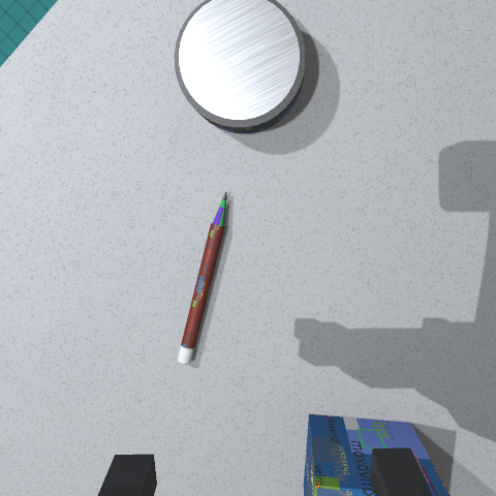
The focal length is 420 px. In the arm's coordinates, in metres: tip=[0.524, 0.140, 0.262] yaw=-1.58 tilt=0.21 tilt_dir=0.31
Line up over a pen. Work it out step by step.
Pen: pixel (203, 285)
Spot straight below the gripper: (277, 319)
Gap right in the image ≈ -0.054 m
Gap up in the image ≈ 0.029 m
Image right, in the arm's axes = (cos(yaw), sin(yaw)) = (cos(-1.58), sin(-1.58)) = (-0.009, -1.000)
Image up, in the arm's axes = (-sin(yaw), cos(yaw)) = (1.000, -0.009)
Move = gap right · image right + gap up · image up = -0.054 · (-0.009, -1.000) + 0.029 · (1.000, -0.009) = (0.029, 0.054) m
Goal = tip + move = (0.524, 0.140) + (0.029, 0.054) = (0.553, 0.194) m
Distance to move = √(0.029² + 0.054²) = 0.061 m
Already lined up (within 0.02 m)? 0.061 ≥ 0.02, so no
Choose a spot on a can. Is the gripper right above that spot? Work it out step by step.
Can: pixel (241, 63)
Spot straight below the gripper: (277, 319)
Gap right in the image ≈ -0.021 m
Gap up in the image ≈ 0.176 m
Image right, in the arm's axes = (cos(yaw), sin(yaw)) = (cos(-1.58), sin(-1.58)) = (-0.009, -1.000)
Image up, in the arm's axes = (-sin(yaw), cos(yaw)) = (1.000, -0.009)
Move = gap right · image right + gap up · image up = -0.021 · (-0.009, -1.000) + 0.176 · (1.000, -0.009) = (0.176, 0.019) m
Goal = tip + move = (0.524, 0.140) + (0.176, 0.019) = (0.700, 0.159) m
Distance to move = √(0.176² + 0.019²) = 0.177 m
Lined up (within 0.02 m)? 0.177 ≥ 0.02, so no
